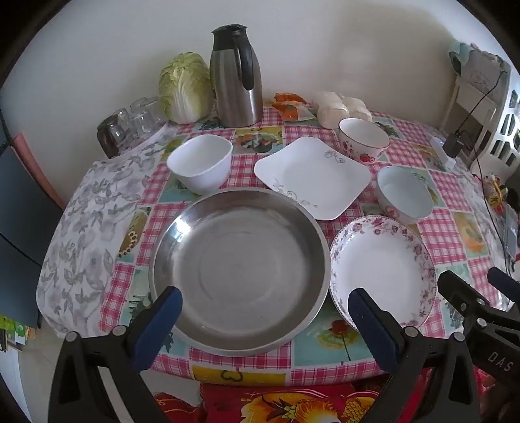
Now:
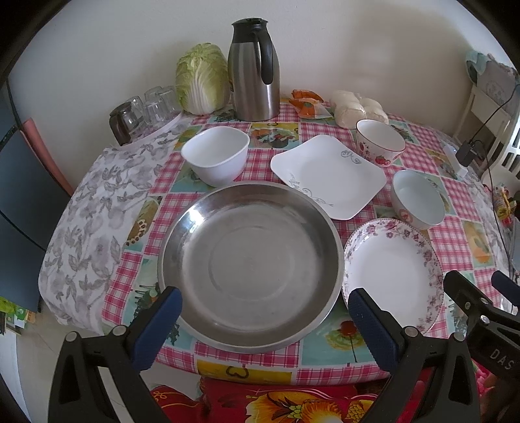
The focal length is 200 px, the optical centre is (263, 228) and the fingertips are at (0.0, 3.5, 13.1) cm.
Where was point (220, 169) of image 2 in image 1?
[205, 177]
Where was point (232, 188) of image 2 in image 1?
[217, 196]
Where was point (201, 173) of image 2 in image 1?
[187, 183]
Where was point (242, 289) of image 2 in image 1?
[231, 294]
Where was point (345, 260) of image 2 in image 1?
[332, 260]
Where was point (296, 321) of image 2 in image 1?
[285, 322]
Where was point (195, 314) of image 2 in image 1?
[187, 321]
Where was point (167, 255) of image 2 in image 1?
[157, 265]
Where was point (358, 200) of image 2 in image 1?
[344, 199]
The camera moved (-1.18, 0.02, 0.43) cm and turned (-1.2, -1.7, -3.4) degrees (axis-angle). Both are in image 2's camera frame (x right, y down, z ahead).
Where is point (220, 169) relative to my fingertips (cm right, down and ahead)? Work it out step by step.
Match in image 1: (205, 177)
Lens distortion: small
With the camera's turn undone = (205, 177) rotated by (1.2, 1.7, 3.4) degrees = (214, 170)
Disparity in x = 214 - 220 = -6 px, too small to triangulate
Depth by eye ≈ 29.1 cm
Right of the camera ≈ -6.4 cm
Down from the camera ≈ -9.1 cm
Offset = (right, down, depth) - fingertips = (-6.4, -9.1, 29.1) - (0.0, 3.5, 13.1) = (-6.4, -12.6, 16.0) cm
Would the fingertips close on that exact spot? no
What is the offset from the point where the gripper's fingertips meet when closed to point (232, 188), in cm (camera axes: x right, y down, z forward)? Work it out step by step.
Match in image 1: (217, 196)
Lens distortion: small
With the camera's turn undone = (217, 196) rotated by (1.2, 1.7, 3.4) degrees = (225, 189)
Disparity in x = 225 - 232 = -7 px, too small to triangulate
Depth by eye ≈ 29.7 cm
Right of the camera ≈ -4.6 cm
Down from the camera ≈ -6.1 cm
Offset = (right, down, depth) - fingertips = (-4.6, -6.1, 29.7) - (0.0, 3.5, 13.1) = (-4.6, -9.6, 16.6) cm
Would the fingertips close on that exact spot? no
